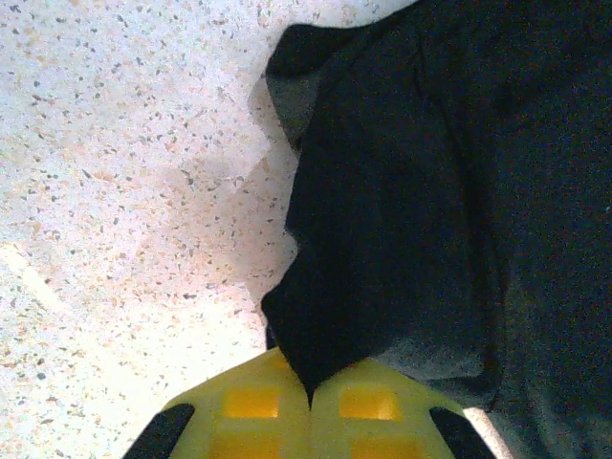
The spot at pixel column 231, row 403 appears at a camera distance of 3 inches.
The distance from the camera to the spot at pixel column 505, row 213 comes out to 9 inches.
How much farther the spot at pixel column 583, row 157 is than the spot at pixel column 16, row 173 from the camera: 3 inches.
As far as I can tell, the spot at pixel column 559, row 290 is 10 inches from the camera.
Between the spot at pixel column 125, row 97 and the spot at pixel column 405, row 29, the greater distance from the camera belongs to the spot at pixel column 405, row 29.
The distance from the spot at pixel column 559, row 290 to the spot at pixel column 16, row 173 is 12 inches.
